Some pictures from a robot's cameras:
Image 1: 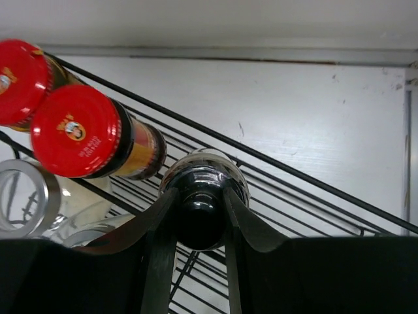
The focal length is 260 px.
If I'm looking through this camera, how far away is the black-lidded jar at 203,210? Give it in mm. 135
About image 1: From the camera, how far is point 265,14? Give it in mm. 382
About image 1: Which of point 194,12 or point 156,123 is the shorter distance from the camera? point 194,12
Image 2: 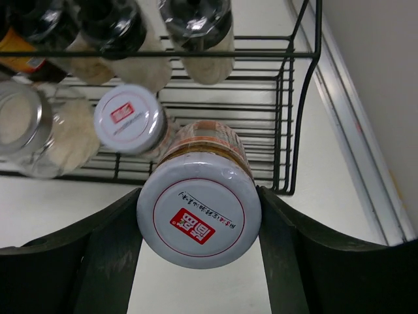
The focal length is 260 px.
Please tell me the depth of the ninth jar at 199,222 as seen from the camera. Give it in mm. 120
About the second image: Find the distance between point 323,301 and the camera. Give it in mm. 64
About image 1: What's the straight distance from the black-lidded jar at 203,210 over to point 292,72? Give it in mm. 384
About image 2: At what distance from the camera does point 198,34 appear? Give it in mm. 213
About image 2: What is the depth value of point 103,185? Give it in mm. 469
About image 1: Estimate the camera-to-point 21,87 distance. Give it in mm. 185
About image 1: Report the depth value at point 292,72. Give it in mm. 444
